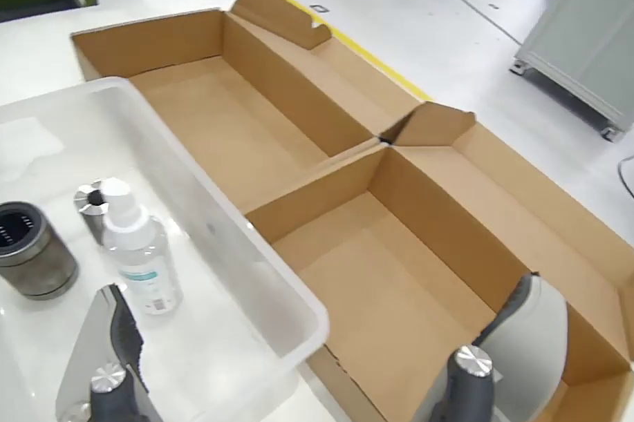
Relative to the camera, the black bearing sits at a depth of 227 millimetres.
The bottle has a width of 39 millimetres.
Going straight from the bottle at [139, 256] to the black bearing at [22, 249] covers 92 millimetres.
